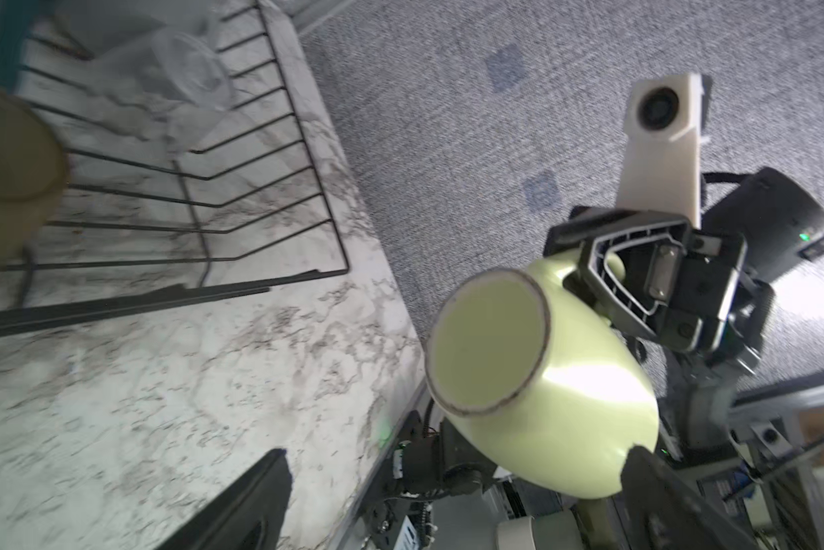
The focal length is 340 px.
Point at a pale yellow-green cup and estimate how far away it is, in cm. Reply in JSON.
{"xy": [541, 387], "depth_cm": 11.4}
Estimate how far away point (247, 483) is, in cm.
8.2
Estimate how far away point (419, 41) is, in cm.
67.9
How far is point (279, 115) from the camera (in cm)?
50.7
